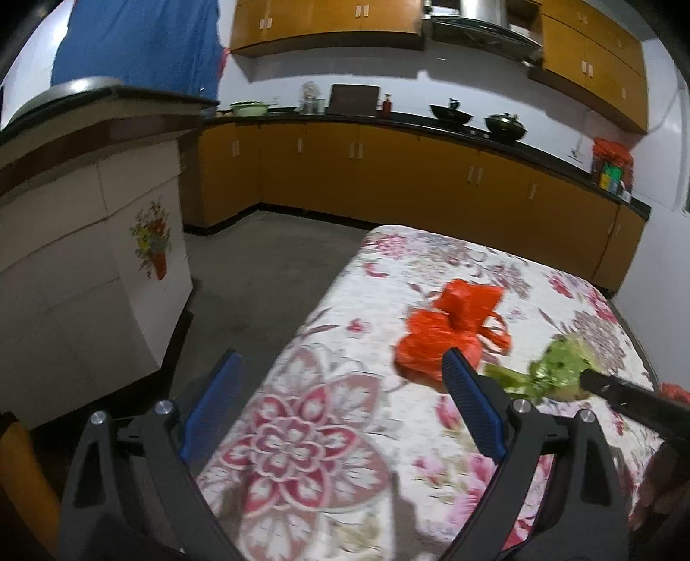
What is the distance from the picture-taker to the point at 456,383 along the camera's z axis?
9.2 centimetres

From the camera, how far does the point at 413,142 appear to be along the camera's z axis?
4.645 feet

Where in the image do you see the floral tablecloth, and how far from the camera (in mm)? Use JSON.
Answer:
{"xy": [302, 432], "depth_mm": 172}

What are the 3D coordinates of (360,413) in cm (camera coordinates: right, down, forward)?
(1.4, 10.3, 19.0)

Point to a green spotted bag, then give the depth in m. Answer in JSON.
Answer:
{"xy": [555, 371], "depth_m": 0.202}

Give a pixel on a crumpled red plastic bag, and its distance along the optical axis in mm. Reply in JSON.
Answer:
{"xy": [448, 333], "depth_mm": 221}

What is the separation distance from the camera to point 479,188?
1.414 meters

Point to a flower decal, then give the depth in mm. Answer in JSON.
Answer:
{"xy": [152, 240], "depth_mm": 558}

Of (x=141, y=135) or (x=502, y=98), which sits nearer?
(x=141, y=135)

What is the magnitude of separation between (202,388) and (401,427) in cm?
16.0

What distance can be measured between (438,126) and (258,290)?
162.6 centimetres

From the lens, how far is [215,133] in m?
1.306

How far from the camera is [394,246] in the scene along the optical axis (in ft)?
1.487

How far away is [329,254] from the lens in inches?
59.36

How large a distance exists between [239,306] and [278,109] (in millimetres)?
1985

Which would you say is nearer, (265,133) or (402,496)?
(402,496)

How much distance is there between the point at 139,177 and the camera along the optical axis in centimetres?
43.5

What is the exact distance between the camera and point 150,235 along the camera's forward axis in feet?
1.775

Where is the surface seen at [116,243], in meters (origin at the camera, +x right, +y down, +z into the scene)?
(-0.465, -0.079, 0.390)

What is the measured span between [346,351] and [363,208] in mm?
1600

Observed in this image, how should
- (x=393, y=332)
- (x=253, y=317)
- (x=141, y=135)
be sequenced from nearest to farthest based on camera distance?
(x=393, y=332) → (x=141, y=135) → (x=253, y=317)
